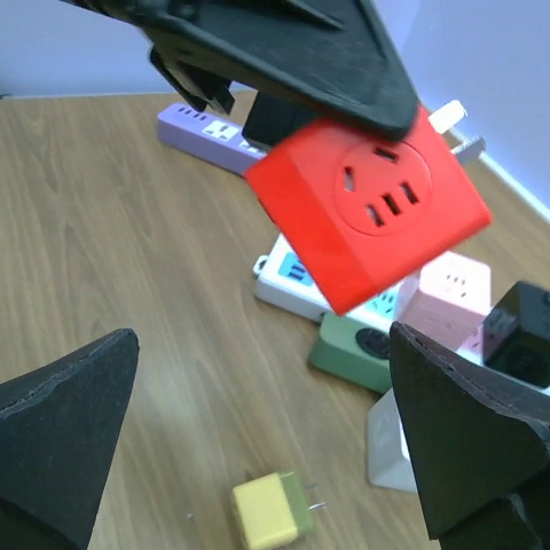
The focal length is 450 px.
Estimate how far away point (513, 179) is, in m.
0.66
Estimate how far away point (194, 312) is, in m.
0.40
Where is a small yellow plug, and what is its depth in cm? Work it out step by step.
Location: (269, 512)
Edge pixels: (238, 521), (306, 501)
Size in pixels = √((306 - 238)² + (521 - 501)²) = 71 px
True size ≈ 4.5 cm
Distance from the camera = focal length · true size / size in pixels = 450 · 4.5 / 71 = 28.5 cm
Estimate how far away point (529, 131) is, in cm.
63.6
